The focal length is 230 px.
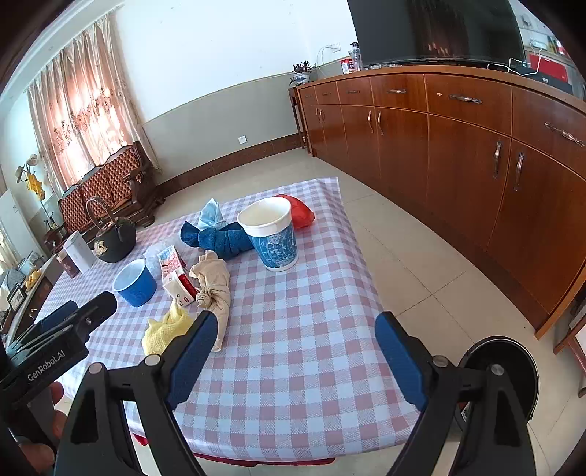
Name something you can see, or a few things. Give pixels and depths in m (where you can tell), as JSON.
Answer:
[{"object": "dark round bin", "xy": [522, 372]}, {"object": "tall cup", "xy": [272, 236], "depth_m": 0.268}]

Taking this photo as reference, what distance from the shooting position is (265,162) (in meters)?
2.395

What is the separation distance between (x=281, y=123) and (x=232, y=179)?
3.043 ft

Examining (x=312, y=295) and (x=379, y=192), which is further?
(x=379, y=192)

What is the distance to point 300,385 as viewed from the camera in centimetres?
18.5

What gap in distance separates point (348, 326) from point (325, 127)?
1.778m

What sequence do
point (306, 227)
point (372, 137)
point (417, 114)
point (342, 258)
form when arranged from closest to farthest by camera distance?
point (342, 258) → point (306, 227) → point (417, 114) → point (372, 137)

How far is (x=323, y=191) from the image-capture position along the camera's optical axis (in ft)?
1.572

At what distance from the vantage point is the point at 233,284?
1.035ft

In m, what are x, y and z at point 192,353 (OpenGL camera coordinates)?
(-0.043, -0.042, -0.081)

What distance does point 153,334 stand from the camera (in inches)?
7.96

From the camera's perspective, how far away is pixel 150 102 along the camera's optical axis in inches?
68.22

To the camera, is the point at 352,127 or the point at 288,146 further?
the point at 288,146

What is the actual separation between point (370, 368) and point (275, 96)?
2.753 m

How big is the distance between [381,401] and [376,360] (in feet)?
0.140

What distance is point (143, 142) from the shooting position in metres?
1.927

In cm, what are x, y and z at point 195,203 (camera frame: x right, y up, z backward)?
(-96.2, 47.3, -197.6)

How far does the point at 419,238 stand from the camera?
947mm
